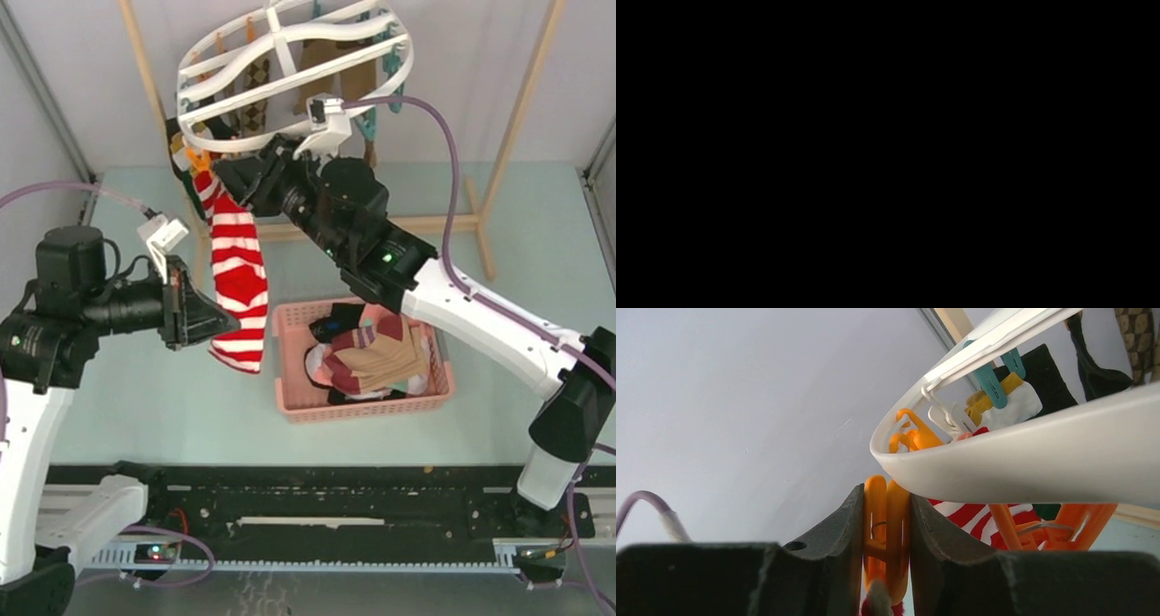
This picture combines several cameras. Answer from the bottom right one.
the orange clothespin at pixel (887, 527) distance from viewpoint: 127 millimeters
